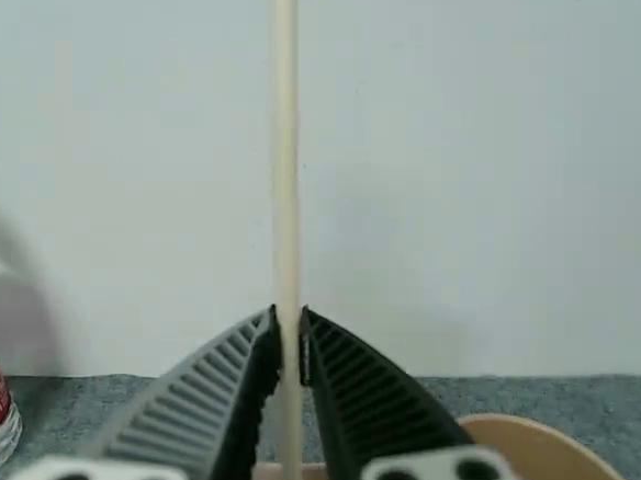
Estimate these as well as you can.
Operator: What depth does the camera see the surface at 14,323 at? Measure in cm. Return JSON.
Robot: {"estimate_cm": 35.6}
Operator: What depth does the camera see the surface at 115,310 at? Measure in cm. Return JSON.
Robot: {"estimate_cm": 35.8}
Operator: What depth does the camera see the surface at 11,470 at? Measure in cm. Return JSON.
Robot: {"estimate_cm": 31.1}
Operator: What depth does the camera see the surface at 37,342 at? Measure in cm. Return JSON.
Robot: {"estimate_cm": 36.9}
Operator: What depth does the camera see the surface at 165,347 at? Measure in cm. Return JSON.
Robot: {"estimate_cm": 38.3}
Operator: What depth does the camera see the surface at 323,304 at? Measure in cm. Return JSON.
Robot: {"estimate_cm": 37.6}
